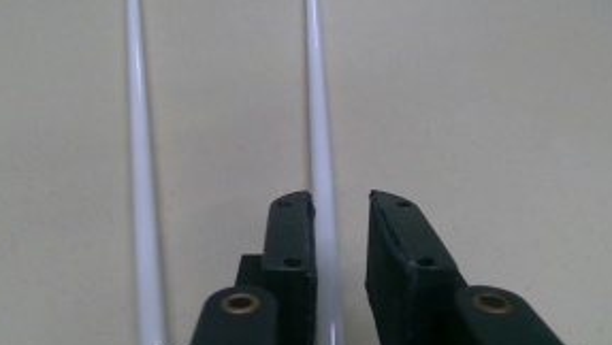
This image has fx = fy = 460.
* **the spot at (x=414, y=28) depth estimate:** 18cm
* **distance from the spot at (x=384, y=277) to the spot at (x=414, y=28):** 12cm
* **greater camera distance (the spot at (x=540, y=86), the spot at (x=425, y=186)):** the spot at (x=540, y=86)
